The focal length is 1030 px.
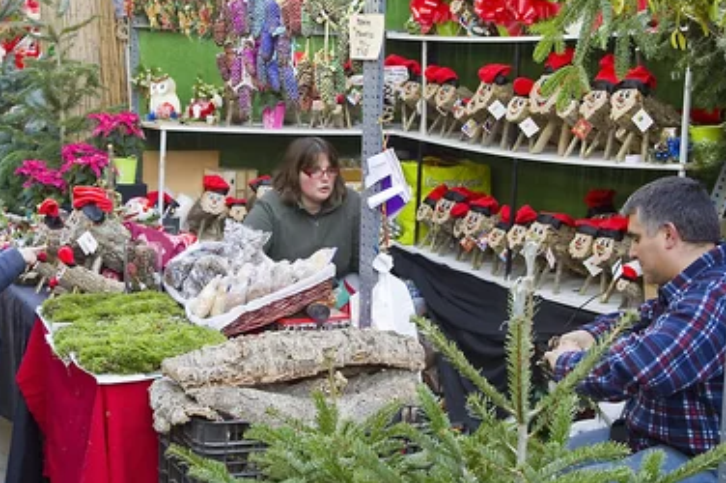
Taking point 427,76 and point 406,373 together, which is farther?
point 427,76

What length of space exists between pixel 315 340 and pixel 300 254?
152 centimetres

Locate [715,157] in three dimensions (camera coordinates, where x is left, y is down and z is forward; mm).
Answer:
(-1316, -314, 3933)

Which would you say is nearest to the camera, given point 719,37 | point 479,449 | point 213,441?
point 479,449

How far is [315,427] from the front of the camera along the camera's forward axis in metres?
2.10

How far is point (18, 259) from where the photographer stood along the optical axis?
3.32 meters

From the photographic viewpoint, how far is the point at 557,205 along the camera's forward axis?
576 centimetres

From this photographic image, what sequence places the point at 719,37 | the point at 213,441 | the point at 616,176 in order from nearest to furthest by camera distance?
1. the point at 213,441
2. the point at 719,37
3. the point at 616,176

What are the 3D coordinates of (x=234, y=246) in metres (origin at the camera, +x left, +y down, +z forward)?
(0.45, 0.02, 3.58)

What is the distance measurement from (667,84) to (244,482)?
362 centimetres

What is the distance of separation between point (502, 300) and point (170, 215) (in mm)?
1724

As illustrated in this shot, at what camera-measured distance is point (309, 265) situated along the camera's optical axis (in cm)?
325

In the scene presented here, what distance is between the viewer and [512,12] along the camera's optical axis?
16.5ft

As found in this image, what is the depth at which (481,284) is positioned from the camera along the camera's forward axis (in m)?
5.30

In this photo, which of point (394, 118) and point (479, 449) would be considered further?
point (394, 118)

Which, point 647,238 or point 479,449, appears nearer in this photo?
point 479,449

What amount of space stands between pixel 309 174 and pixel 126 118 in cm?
189

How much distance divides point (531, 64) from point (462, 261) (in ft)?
3.90

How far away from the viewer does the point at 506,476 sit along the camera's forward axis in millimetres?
1464

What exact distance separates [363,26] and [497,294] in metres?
2.69

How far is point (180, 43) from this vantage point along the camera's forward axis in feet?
20.4

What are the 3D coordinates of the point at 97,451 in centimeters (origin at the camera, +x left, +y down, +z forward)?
(69, 55, 266)

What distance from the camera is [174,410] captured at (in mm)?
2386
